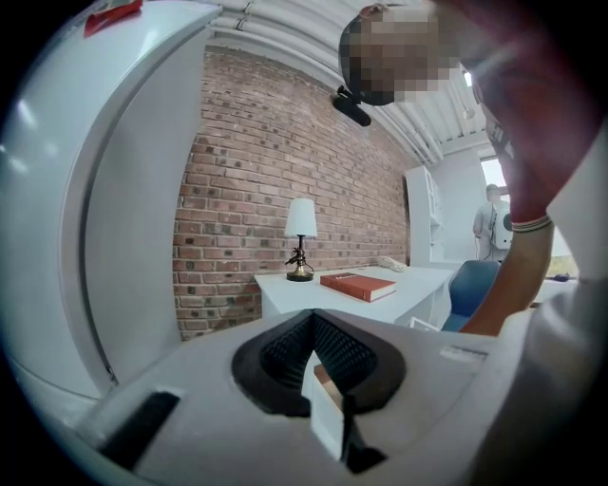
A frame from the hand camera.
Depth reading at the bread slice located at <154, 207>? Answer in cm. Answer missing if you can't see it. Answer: missing
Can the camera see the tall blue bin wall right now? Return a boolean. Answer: false
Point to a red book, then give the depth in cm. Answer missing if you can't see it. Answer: <357, 286>, 45.2cm
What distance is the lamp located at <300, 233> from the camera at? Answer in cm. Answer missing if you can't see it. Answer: 63.1
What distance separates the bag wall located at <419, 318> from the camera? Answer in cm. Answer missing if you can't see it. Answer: missing
